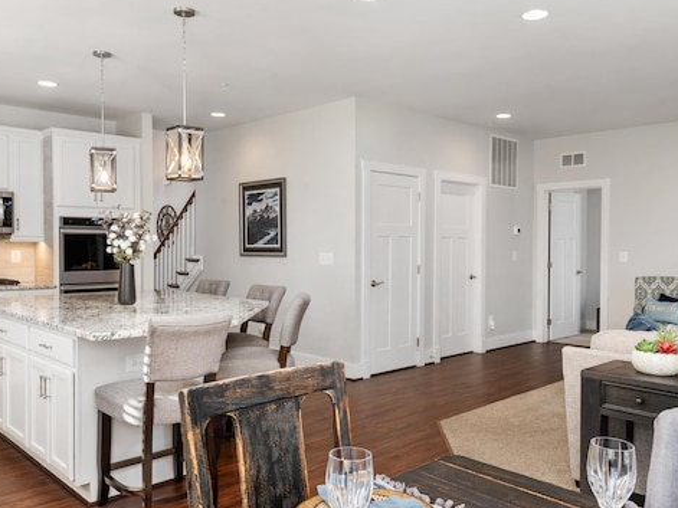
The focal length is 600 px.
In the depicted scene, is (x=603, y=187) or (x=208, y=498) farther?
(x=603, y=187)

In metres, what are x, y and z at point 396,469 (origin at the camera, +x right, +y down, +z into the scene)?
(0.34, 1.25, 3.45)

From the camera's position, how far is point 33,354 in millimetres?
3402

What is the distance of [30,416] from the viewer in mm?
3453

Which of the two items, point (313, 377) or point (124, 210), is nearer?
point (313, 377)

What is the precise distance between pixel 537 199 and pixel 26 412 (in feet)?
22.1

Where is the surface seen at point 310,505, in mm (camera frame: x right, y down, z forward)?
(-58, 514, 1216)

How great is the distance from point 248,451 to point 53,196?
5608 millimetres

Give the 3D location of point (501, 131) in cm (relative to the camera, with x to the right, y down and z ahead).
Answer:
(207, -156, 756)

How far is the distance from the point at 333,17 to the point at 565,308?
630 centimetres

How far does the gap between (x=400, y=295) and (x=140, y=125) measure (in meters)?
3.44

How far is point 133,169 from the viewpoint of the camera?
6.62 meters

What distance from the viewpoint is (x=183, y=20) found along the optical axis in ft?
12.5

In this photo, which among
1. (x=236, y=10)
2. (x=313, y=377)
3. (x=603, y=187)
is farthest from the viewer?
(x=603, y=187)

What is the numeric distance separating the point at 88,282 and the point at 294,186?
241 cm

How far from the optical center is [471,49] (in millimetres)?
4356

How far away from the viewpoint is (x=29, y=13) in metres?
3.72

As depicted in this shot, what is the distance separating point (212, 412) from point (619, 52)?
169 inches

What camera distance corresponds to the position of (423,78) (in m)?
5.12

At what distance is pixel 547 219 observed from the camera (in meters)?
8.17

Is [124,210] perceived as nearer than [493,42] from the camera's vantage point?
No

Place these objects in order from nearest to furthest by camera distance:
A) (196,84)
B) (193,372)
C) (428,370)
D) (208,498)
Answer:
(208,498)
(193,372)
(196,84)
(428,370)

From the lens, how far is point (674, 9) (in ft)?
11.7
